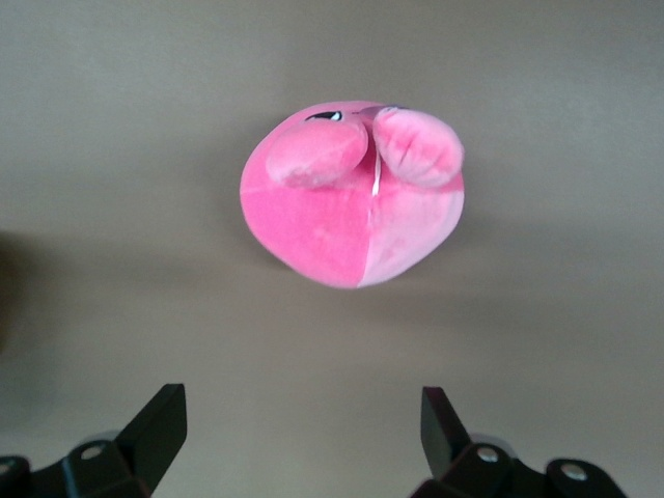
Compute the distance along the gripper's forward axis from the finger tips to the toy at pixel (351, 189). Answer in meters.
roughly 0.100 m
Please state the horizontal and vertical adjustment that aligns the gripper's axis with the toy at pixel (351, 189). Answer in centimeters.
right 2.2 cm and up 8.7 cm
